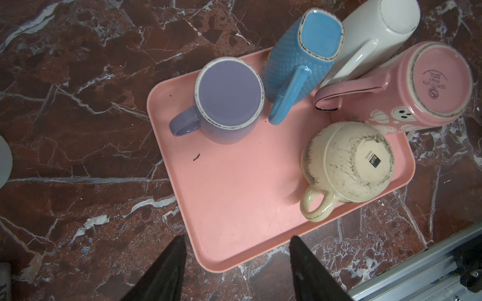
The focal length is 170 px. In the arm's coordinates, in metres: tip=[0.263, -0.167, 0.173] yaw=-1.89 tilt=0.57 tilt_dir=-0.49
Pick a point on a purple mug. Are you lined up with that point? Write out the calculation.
Purple mug: pixel (229, 96)
Going straight down, the gripper lands at: (226, 197)
Error right in the image: about -0.001 m
Error up in the image: about 0.112 m
Image right, in the arm's axes = (cos(yaw), sin(yaw)) = (cos(-1.89), sin(-1.89)) = (-0.314, -0.949)
Image up, in the arm's axes = (-sin(yaw), cos(yaw)) = (0.949, -0.314)
Move = error right * image right + error up * image up = -0.001 * (-0.314, -0.949) + 0.112 * (0.949, -0.314) = (0.107, -0.034) m
Target = tip + move = (0.263, -0.167) + (0.107, -0.034) = (0.370, -0.201) m
Length of the move = sqrt(0.107^2 + (-0.034)^2) = 0.112 m
Lined up (within 0.02 m)? 0.112 >= 0.02, so no
